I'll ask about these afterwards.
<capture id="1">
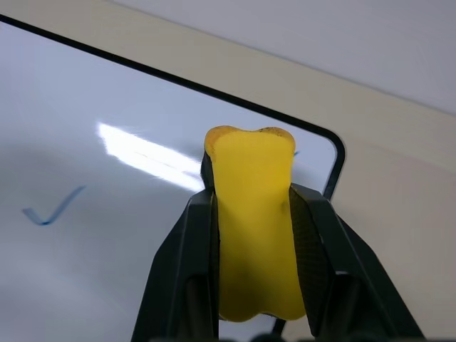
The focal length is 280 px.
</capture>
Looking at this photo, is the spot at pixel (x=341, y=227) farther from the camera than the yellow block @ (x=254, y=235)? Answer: Nope
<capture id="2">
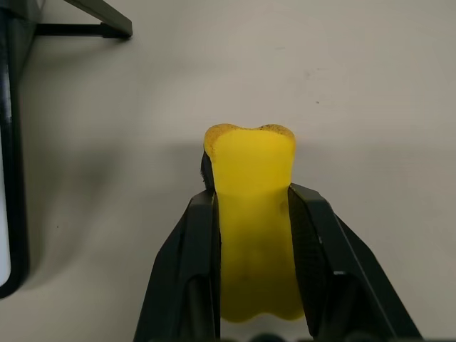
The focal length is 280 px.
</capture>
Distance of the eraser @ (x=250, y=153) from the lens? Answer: Approximately 0.096m
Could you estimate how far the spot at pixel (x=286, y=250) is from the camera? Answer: Approximately 0.091m
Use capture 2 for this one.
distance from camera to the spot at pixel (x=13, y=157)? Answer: Approximately 0.085m
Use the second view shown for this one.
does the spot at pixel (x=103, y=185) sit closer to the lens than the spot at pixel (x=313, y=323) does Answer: Nope
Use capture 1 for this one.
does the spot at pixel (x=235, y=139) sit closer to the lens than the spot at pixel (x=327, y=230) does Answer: Nope
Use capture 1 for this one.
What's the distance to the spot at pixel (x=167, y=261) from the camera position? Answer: Approximately 0.065m
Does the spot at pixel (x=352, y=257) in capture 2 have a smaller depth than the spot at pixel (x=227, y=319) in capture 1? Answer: Yep
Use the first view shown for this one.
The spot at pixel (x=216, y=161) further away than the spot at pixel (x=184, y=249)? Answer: Yep
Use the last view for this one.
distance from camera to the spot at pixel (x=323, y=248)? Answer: Approximately 0.065m
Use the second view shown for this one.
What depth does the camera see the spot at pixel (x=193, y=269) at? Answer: Approximately 0.062m
